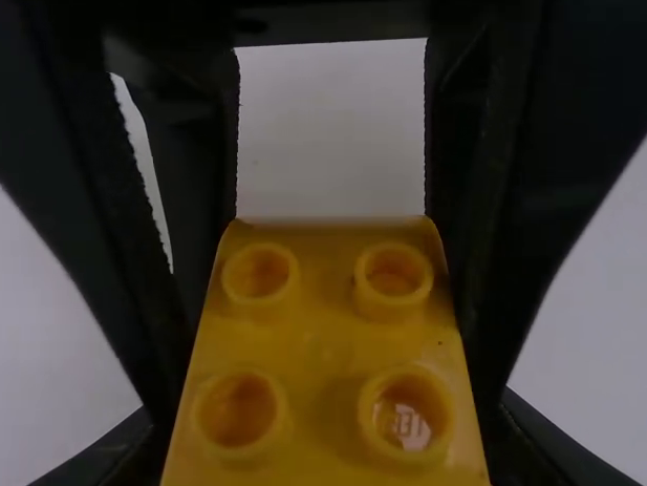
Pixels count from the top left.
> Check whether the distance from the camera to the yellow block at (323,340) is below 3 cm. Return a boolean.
False
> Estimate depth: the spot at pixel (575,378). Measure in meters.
0.102 m
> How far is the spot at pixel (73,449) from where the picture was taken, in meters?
0.096 m
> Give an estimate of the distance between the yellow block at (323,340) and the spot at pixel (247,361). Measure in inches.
0.4 in
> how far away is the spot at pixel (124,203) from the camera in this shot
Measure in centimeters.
5.1 cm
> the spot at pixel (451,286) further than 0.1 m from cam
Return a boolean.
False
